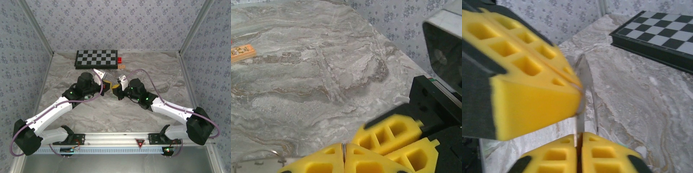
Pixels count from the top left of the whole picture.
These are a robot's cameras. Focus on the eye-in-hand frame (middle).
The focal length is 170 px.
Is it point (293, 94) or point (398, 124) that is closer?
point (398, 124)

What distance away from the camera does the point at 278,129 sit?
1.036 feet

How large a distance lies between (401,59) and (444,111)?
21.18 inches

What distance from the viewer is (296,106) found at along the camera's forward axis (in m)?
0.36

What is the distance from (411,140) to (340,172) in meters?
0.06

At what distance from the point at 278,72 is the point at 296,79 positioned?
4.4 cm

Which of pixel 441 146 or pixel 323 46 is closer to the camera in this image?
pixel 441 146

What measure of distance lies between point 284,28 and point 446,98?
0.48 m

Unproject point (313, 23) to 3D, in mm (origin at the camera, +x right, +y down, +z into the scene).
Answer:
(-108, -208, 557)

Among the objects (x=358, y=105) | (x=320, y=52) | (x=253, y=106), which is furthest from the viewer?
(x=320, y=52)

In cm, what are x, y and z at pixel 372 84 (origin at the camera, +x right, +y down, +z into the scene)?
(7.3, -0.7, 48.6)

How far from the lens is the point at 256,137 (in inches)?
11.52

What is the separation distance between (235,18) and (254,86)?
0.23 metres

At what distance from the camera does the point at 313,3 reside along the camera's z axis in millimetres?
631

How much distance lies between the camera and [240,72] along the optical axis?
0.36 metres

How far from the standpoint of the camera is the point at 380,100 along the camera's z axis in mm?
460

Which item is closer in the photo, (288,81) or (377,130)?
(377,130)

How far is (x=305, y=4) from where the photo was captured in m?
0.61

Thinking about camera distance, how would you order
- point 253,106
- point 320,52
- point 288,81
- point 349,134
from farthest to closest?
point 320,52 > point 288,81 > point 349,134 > point 253,106

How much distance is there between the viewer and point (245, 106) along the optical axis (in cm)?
31.7

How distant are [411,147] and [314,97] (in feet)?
1.02

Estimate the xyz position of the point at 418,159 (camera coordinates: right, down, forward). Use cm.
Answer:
(4.3, 4.4, 10.0)

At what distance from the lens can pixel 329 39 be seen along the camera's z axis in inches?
21.09
